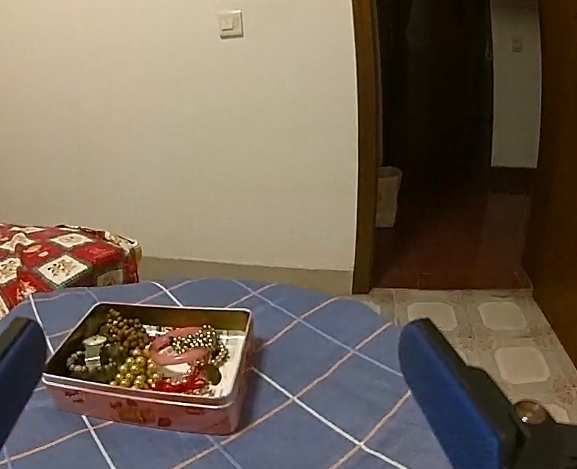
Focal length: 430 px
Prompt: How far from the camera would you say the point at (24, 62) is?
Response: 1496 mm

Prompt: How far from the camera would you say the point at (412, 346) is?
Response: 113 mm

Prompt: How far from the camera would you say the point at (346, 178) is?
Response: 1550 mm

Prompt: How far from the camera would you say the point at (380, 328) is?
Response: 489 mm

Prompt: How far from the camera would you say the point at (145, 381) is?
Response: 404 mm

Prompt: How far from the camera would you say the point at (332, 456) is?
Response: 332 mm

